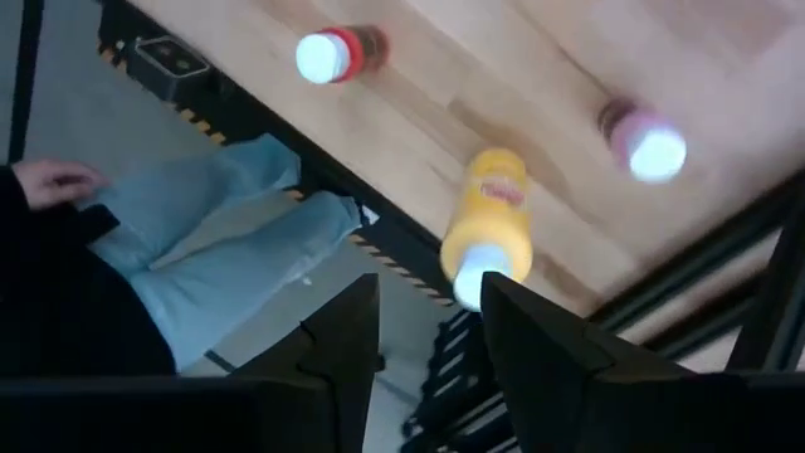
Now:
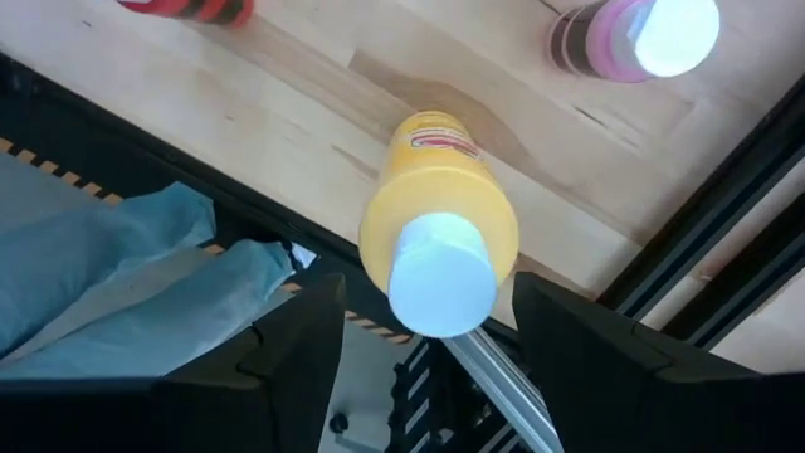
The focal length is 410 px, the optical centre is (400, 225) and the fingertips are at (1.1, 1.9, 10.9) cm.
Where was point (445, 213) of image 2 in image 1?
[492, 245]
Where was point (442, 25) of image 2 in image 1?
[521, 89]
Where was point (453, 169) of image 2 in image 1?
[502, 218]
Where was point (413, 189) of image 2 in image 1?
[478, 226]
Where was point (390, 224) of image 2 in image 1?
[461, 246]
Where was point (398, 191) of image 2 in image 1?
[470, 226]
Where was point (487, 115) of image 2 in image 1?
[543, 155]
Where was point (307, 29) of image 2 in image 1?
[422, 80]
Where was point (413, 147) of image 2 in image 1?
[481, 193]
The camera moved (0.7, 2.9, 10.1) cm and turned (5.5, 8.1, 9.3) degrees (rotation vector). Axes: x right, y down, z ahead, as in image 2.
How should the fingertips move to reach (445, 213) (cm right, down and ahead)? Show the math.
Match in image 1: (492, 245)
Lens distortion: small
Corrected for the turn = (492, 245) rotated by (-5.5, -8.1, -9.3) degrees = (438, 273)
Disparity in y = 273 - 213 = 60 px
Pixels from centre = 273 - 225 = 48 px
Depth = (focal length * move down - pixels from centre * move ahead) / disparity = (410 * 2.9 - 48 * 10.1) / 60 = (1189 - 484.8) / 60 = 704.2 / 60 = 11.7 cm
Right of the camera = (x - centre x) * depth / focal length = (445 - 400) * 11.7 / 410 = 1.3 cm
Down from the camera = (y - centre y) * depth / focal length = (213 - 225) * 11.7 / 410 = -0.3 cm
Offset = (right, down, depth) - fingertips = (1.3, -0.3, 11.7) - (1.1, 1.9, 10.9) = (0.2, -2.2, 0.8) cm
Between the fingers? no
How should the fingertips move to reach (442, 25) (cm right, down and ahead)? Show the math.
Match in image 1: (521, 89)
Lens distortion: small
Corrected for the turn = (521, 89) rotated by (-5.5, -8.1, -9.3) degrees = (439, 122)
Disparity in y = 122 - 25 = 97 px
Pixels from centre = 122 - 225 = -103 px
Depth = (focal length * move down - pixels from centre * move ahead) / disparity = (410 * 2.9 - (-103) * 10.1) / 97 = (1189 - (-1040.3)) / 97 = 2229.3 / 97 = 23.0 cm
Right of the camera = (x - centre x) * depth / focal length = (442 - 400) * 23.0 / 410 = 2.4 cm
Down from the camera = (y - centre y) * depth / focal length = (25 - 225) * 23.0 / 410 = -11.2 cm
Offset = (right, down, depth) - fingertips = (2.4, -11.2, 23.0) - (1.1, 1.9, 10.9) = (1.3, -13.1, 12.1) cm
Between the fingers? no
